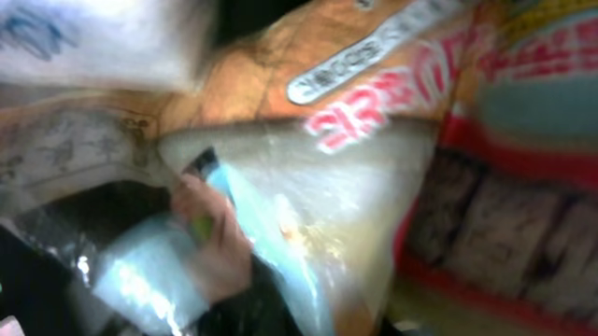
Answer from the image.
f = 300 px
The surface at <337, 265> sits 75 millimetres from the camera.
